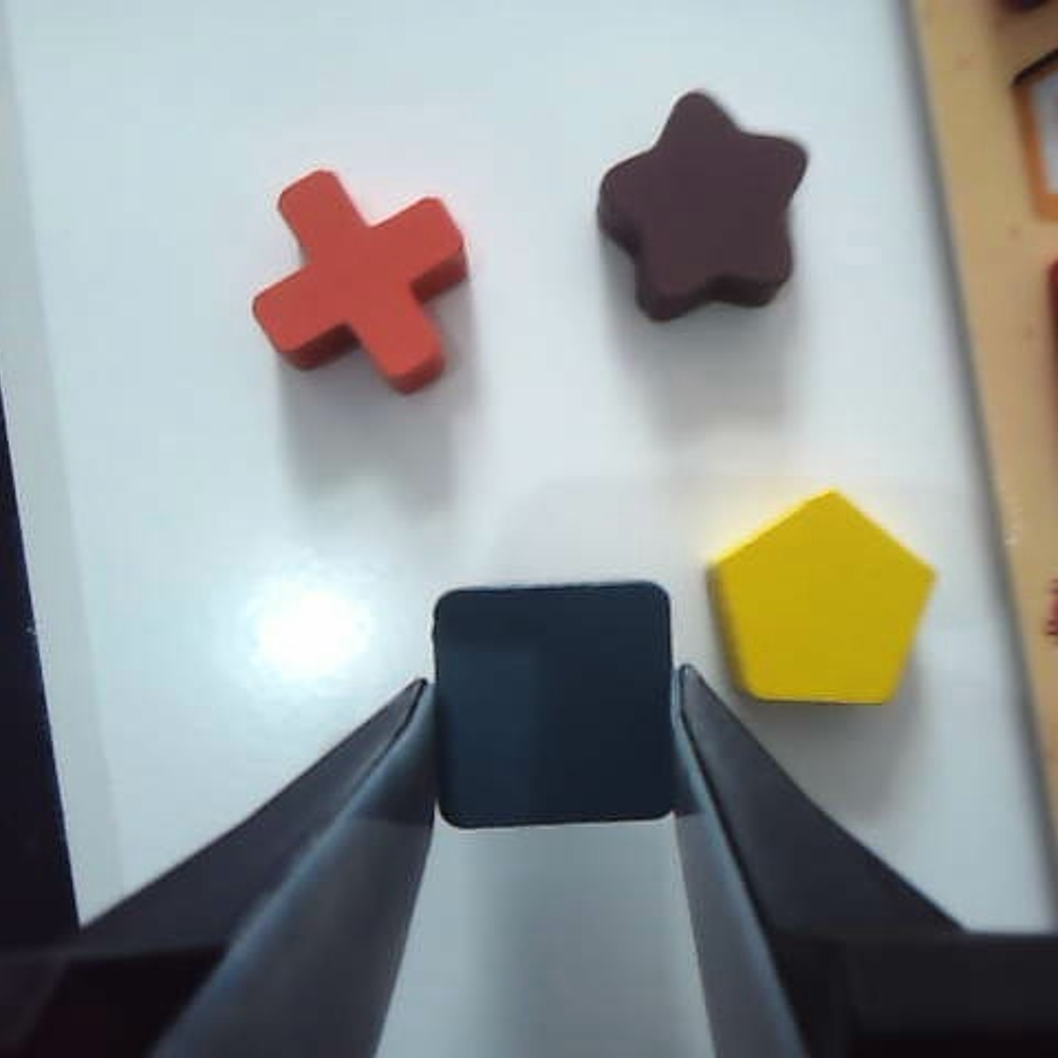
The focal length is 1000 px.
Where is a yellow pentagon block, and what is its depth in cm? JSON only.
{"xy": [821, 600], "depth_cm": 15.8}
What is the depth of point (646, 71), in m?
0.171
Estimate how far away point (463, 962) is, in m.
0.166
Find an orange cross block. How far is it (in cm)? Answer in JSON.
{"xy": [362, 278], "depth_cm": 15.4}
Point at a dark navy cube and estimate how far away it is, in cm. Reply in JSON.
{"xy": [549, 702], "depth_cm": 13.2}
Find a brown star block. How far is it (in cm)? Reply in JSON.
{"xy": [706, 203], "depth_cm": 15.9}
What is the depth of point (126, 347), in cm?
16.6
